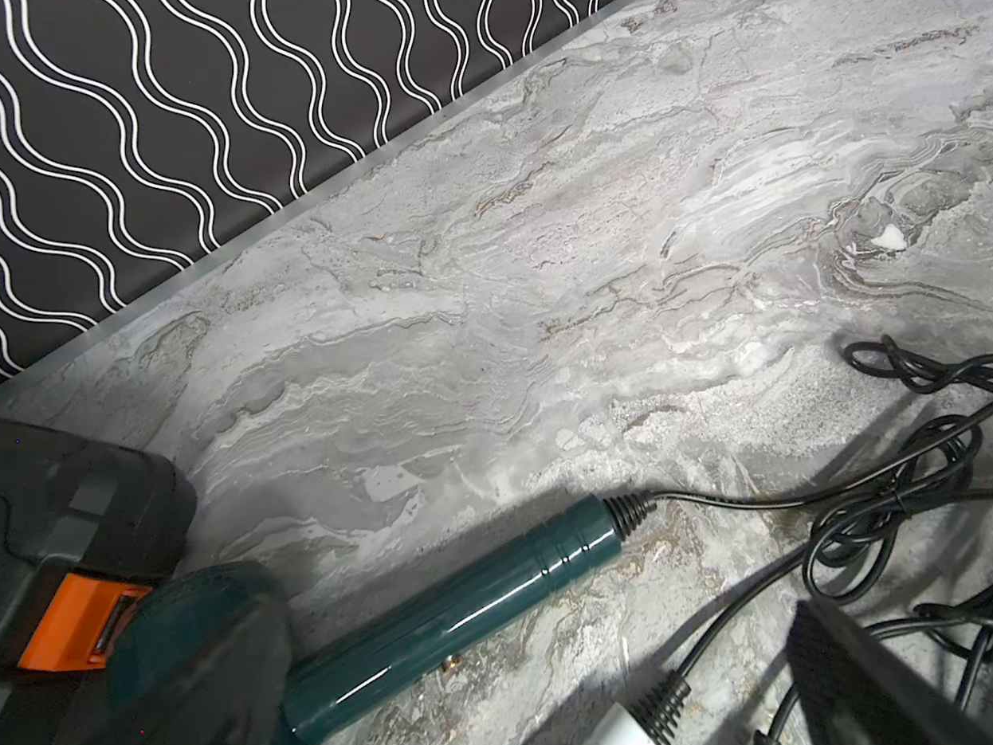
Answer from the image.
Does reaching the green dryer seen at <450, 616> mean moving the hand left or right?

left

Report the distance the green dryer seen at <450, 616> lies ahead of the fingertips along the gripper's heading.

10.3 centimetres

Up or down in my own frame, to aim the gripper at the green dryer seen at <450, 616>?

down

